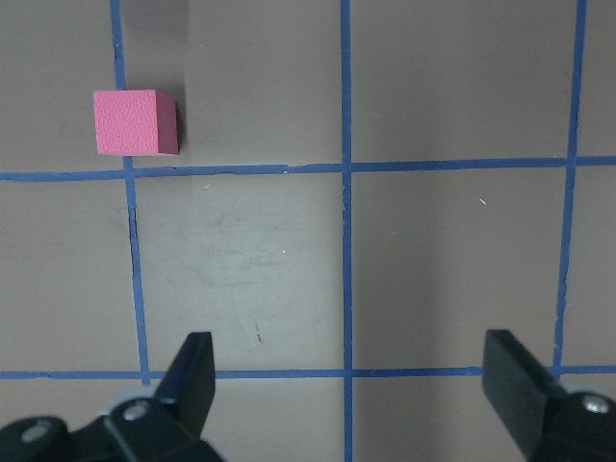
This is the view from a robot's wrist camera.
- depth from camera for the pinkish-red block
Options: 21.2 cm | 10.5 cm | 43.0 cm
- 43.0 cm
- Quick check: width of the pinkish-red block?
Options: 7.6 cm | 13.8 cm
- 7.6 cm
